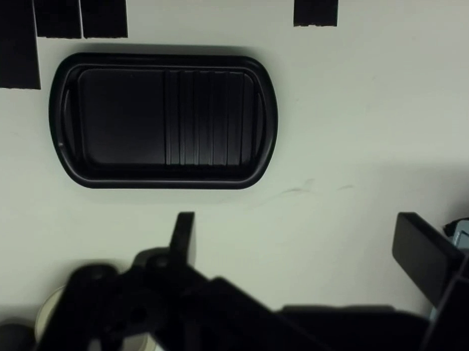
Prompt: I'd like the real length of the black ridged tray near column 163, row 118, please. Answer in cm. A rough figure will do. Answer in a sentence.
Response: At its longest, the black ridged tray near column 163, row 118 measures roughly 26 centimeters.

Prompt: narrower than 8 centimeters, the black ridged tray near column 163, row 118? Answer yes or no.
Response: No.

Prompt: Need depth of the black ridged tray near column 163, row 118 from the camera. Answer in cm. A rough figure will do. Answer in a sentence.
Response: From where the picture was taken, the black ridged tray near column 163, row 118 is about 44 centimeters away.

